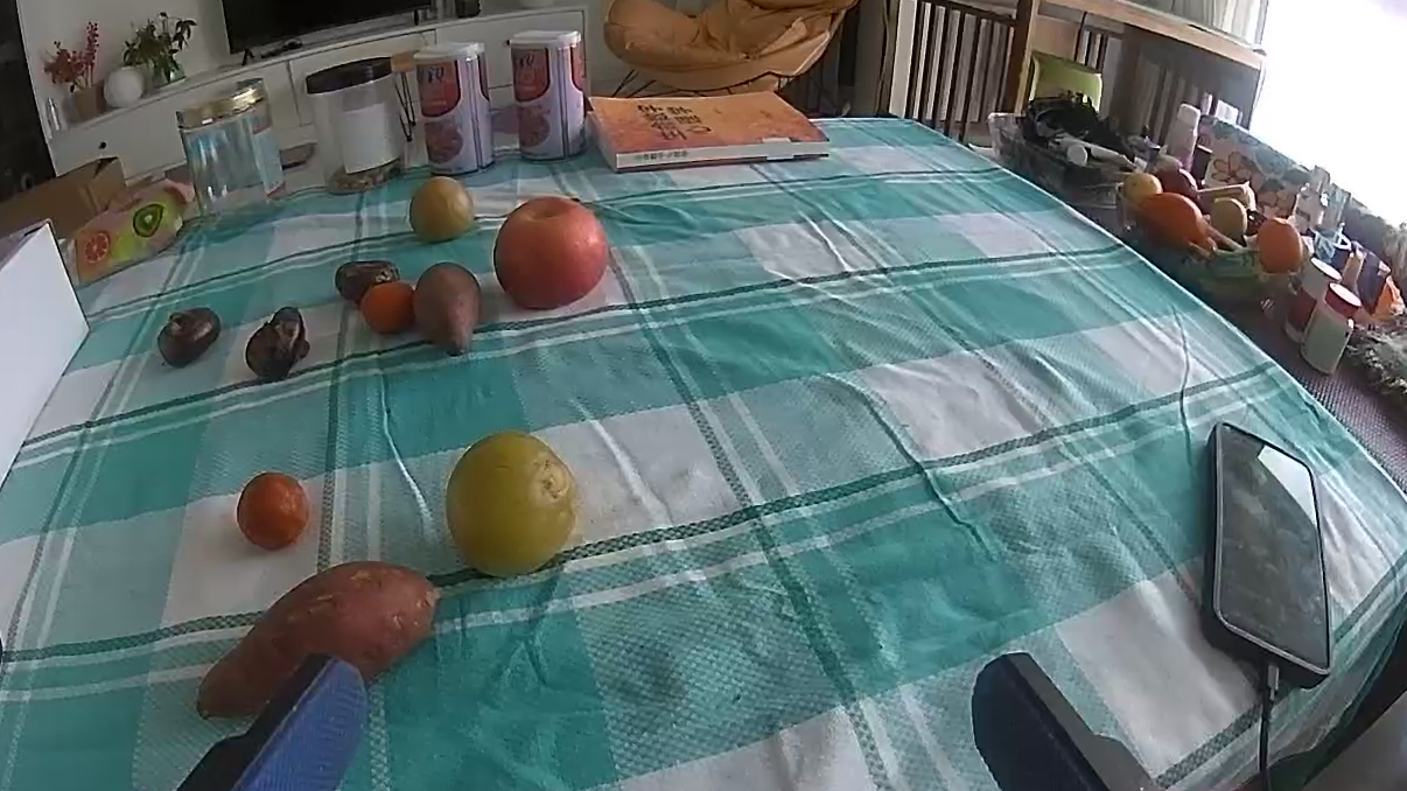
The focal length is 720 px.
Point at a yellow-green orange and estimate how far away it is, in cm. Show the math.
Location: (509, 488)
Edge pixels: (512, 432), (512, 574)
Apparent span = 574 - 432 = 142 px
True span ~ 5.1 cm
Depth = focal length * true span / apparent span = 720 * 5.1 / 142 = 25.9 cm
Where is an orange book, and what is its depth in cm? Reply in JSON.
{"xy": [755, 125], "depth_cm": 62.8}
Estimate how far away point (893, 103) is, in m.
2.241
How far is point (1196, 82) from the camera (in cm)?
211.2
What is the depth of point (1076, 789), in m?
0.073
